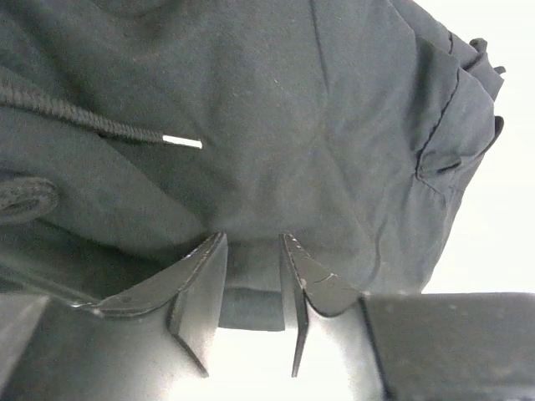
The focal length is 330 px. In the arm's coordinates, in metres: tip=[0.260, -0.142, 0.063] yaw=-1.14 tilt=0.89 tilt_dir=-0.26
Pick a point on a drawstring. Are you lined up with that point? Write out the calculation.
Drawstring: at (15, 96)
Where the gripper would land, going straight down: (244, 231)
Gap right in the image ≈ -0.079 m
Gap up in the image ≈ 0.058 m
Image right, in the arm's axes = (cos(yaw), sin(yaw)) = (cos(-1.14), sin(-1.14)) = (0.418, -0.909)
Image up, in the arm's axes = (-sin(yaw), cos(yaw)) = (0.909, 0.418)
Move = gap right × image right + gap up × image up = -0.079 × (0.418, -0.909) + 0.058 × (0.909, 0.418) = (0.020, 0.096) m
Goal = tip + move = (0.260, -0.142) + (0.020, 0.096) = (0.280, -0.046) m
Distance to move = √(0.020² + 0.096²) = 0.098 m
Lined up (within 0.02 m)? 0.098 ≥ 0.02, so no
